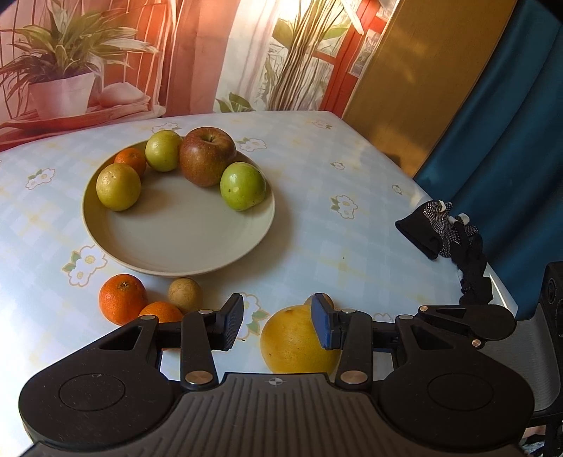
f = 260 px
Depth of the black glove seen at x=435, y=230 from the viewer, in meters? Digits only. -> 0.339
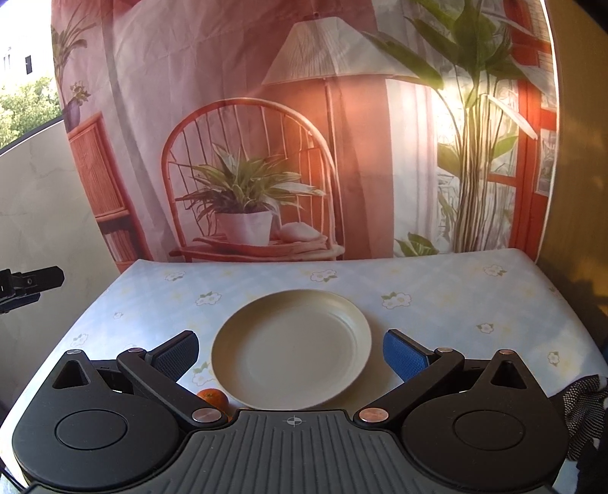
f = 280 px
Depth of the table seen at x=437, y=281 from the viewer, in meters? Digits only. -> 0.411
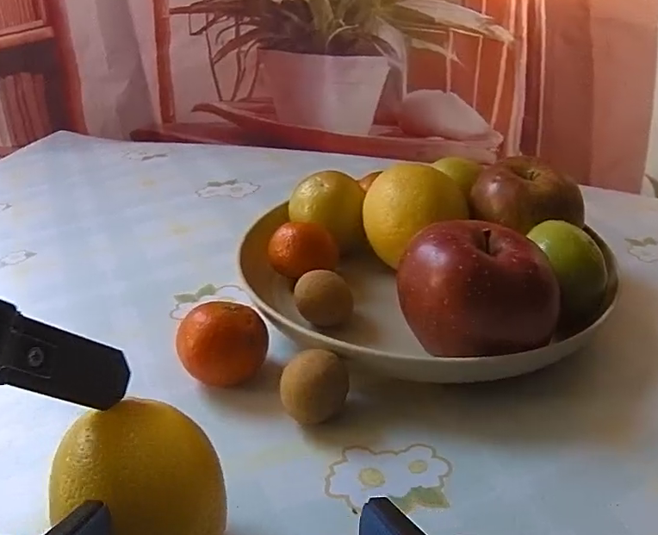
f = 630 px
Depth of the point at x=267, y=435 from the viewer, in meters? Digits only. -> 0.246
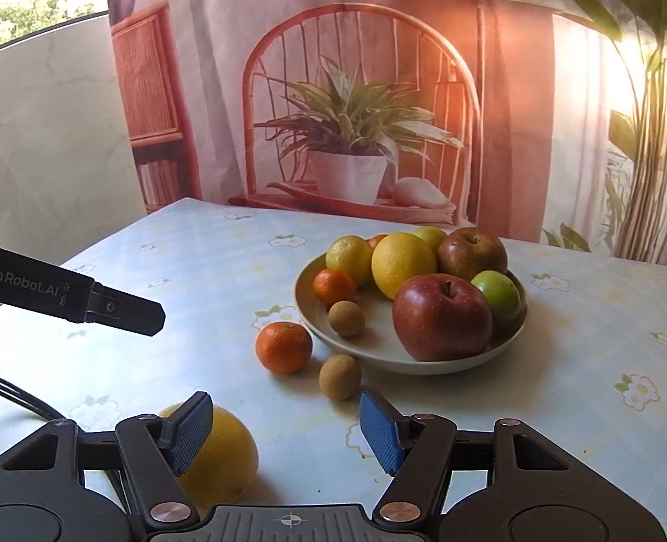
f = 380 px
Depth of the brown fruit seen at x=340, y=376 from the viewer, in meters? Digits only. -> 0.234
